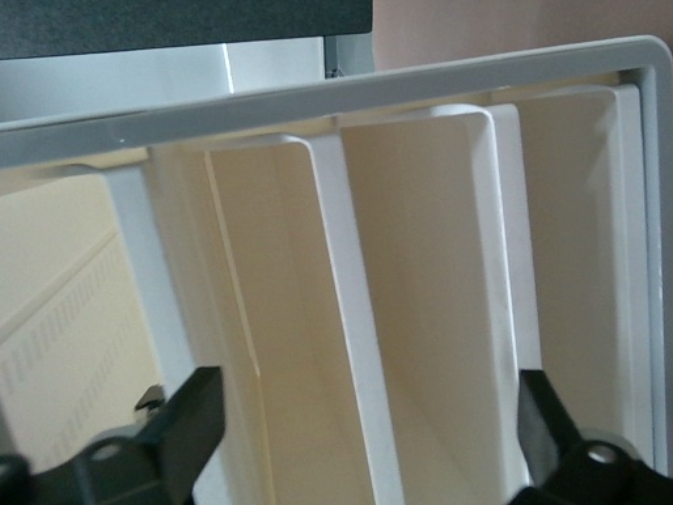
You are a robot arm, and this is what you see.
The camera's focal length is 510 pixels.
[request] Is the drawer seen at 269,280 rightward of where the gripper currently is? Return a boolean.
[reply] false
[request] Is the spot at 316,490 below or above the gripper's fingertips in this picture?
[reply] below
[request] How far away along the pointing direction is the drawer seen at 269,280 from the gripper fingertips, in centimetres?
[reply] 37.9 centimetres
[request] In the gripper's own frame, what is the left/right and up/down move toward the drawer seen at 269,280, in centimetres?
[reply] left by 13.4 centimetres, down by 5.2 centimetres
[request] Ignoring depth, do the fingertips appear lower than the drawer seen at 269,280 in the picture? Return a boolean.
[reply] true
